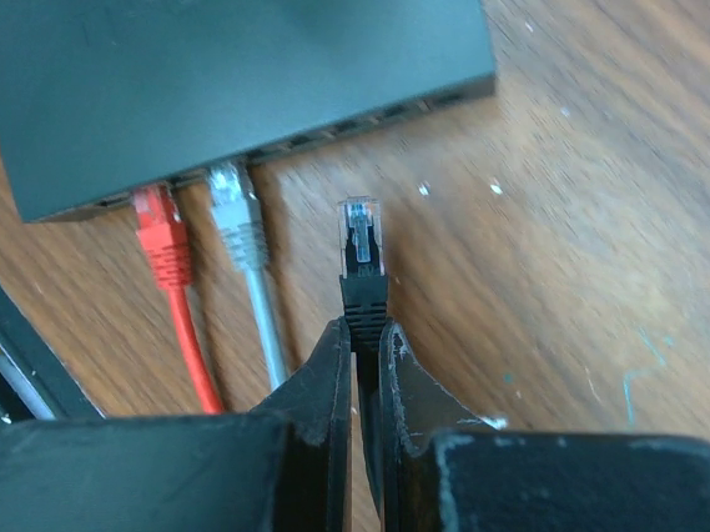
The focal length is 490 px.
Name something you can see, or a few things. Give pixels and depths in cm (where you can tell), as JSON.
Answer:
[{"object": "plug", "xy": [361, 235], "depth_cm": 13.3}, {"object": "red cable", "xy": [167, 259]}, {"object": "grey cable", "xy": [240, 235]}]

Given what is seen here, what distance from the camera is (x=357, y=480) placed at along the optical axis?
6.82 inches

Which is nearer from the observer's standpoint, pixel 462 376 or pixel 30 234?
pixel 462 376

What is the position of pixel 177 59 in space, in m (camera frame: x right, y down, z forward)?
(-0.051, -0.060, 0.144)

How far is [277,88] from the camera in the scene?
0.137 metres

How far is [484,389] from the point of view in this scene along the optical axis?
157 mm

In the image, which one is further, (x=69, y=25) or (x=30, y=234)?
(x=30, y=234)

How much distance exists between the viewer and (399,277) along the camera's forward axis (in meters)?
0.160

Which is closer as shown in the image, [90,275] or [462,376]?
[462,376]

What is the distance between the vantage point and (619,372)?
0.145 m

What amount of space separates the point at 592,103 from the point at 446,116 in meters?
0.042

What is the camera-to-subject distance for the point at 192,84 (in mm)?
144

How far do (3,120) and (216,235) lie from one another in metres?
0.077

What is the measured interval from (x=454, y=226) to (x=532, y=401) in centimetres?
6.1

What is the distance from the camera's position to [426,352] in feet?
0.527

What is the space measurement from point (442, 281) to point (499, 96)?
0.193 ft

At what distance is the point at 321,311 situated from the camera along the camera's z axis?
0.169 m

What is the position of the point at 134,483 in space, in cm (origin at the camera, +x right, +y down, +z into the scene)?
(-1.4, 1.4, 3.2)
